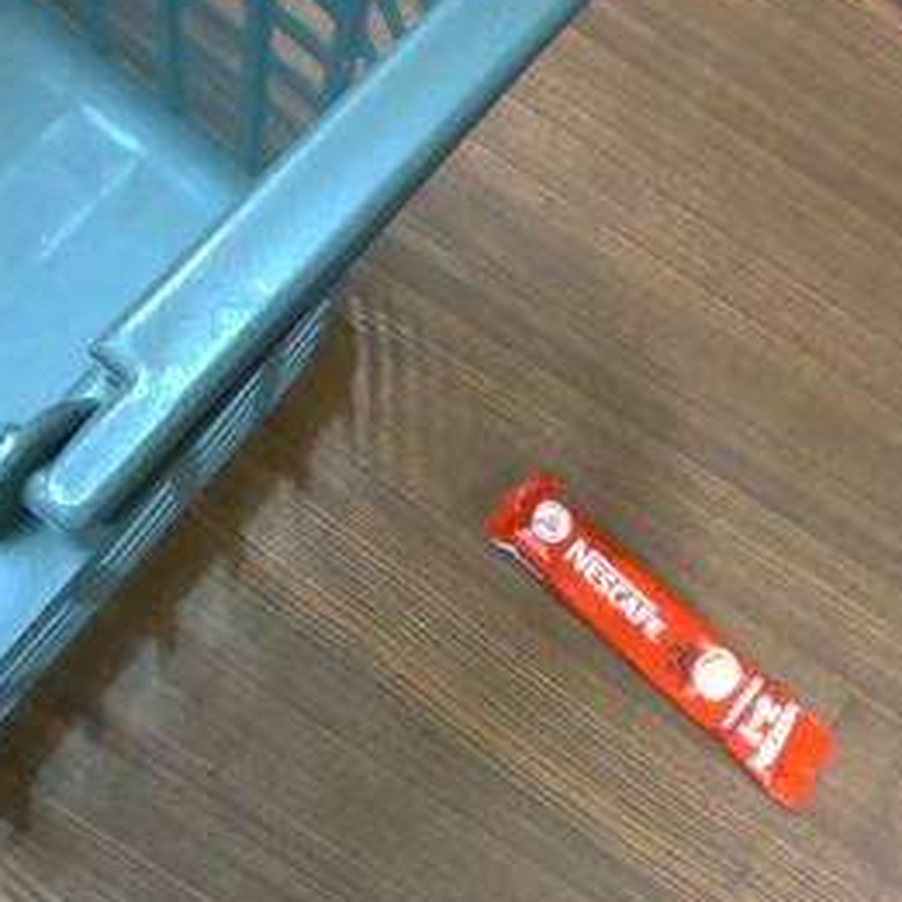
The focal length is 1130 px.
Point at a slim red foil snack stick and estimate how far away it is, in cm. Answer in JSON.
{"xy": [772, 734], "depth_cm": 42.1}
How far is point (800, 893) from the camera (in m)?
0.413
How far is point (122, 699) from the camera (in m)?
0.396
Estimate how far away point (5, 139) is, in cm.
41.8
